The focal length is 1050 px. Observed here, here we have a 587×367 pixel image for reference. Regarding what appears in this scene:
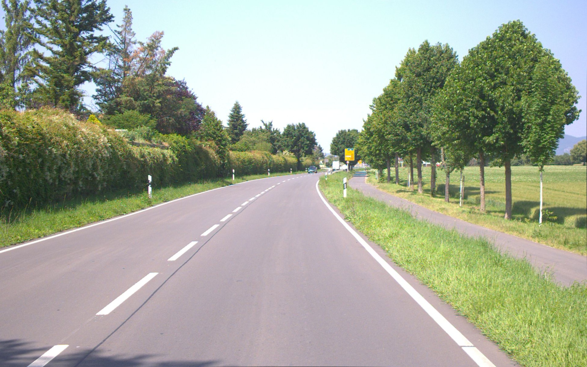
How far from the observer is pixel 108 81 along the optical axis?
71125 mm

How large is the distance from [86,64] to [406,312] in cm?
6043

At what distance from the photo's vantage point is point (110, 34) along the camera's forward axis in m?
70.8

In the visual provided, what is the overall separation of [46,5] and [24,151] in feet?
145

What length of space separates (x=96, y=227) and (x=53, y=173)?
22.2ft

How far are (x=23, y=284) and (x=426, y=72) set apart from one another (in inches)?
2538

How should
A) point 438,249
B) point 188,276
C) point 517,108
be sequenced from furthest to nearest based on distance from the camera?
point 517,108, point 438,249, point 188,276

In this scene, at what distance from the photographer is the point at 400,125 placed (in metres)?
75.4

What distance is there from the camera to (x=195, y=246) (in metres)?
19.2

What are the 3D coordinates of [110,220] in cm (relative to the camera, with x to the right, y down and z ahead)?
(-496, 112, 2873)

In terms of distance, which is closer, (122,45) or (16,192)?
(16,192)

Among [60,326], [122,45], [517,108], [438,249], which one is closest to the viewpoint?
[60,326]

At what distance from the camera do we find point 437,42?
76092 millimetres

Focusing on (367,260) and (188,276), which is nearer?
(188,276)

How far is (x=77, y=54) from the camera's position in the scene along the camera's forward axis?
231 ft

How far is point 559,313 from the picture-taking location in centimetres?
919

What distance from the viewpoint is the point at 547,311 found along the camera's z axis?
30.2 ft

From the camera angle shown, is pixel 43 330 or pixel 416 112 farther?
pixel 416 112

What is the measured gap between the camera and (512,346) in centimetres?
860

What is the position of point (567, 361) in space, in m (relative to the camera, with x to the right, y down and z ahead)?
(1.99, 1.30, 7.58)

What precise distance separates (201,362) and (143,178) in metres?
40.6

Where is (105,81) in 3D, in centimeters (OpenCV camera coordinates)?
(-1298, -676, 7286)

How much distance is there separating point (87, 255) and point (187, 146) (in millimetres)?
50432
